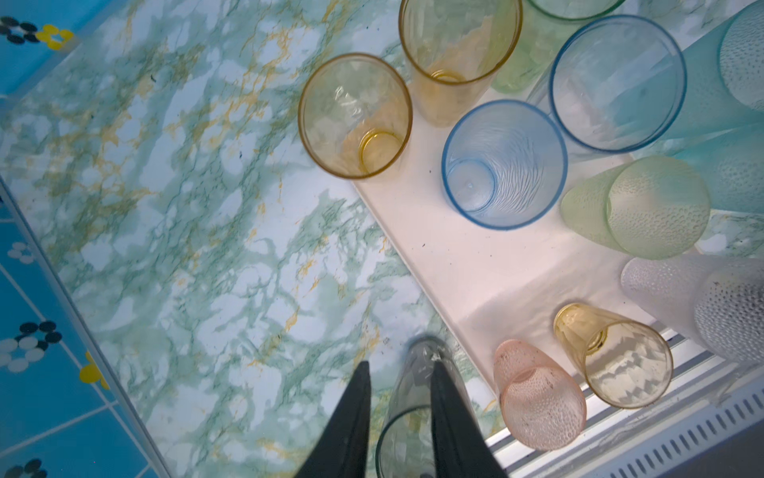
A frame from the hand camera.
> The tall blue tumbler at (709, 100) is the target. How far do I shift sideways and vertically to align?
24.6 cm right, 7.5 cm up
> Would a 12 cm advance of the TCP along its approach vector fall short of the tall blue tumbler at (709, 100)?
yes
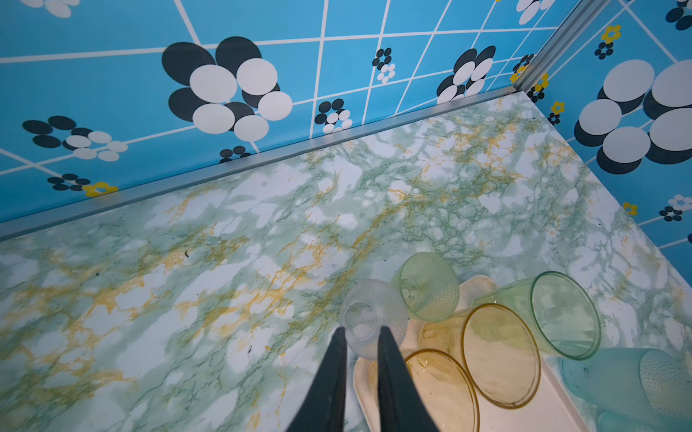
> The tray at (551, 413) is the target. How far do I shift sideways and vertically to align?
28.2 cm right, 32.7 cm down
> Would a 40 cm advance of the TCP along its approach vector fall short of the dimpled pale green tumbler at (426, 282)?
no
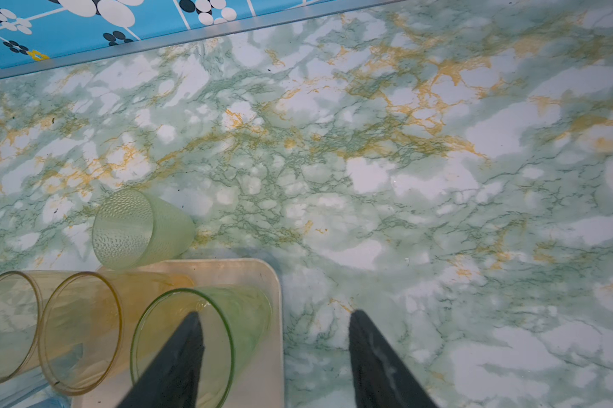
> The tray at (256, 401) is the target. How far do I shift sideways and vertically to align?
1.4 cm left, 26.0 cm down
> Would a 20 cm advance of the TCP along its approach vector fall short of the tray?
no
